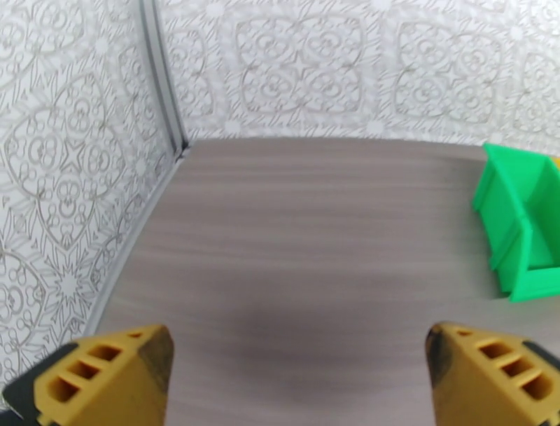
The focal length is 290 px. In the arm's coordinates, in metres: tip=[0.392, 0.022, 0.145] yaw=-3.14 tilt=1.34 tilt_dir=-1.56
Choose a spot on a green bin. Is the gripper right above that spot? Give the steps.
Green bin: pixel (516, 202)
Going straight down, the gripper lands at: (303, 404)
Offset right in the image ≈ 0.207 m
Offset up in the image ≈ 0.125 m
Image right, in the arm's axes = (cos(yaw), sin(yaw)) = (cos(-3.14), sin(-3.14)) = (-1.000, -0.002)
Image up, in the arm's axes = (-sin(yaw), cos(yaw)) = (0.002, -1.000)
Move = offset right × image right + offset up × image up = 0.207 × (-1.000, -0.002) + 0.125 × (0.002, -1.000) = (-0.207, -0.125) m
Goal = tip + move = (0.392, 0.022) + (-0.207, -0.125) = (0.185, -0.103) m
Distance to move = √((-0.207)² + (-0.125)²) = 0.242 m
Lined up (within 0.02 m)? 0.242 ≥ 0.02, so no
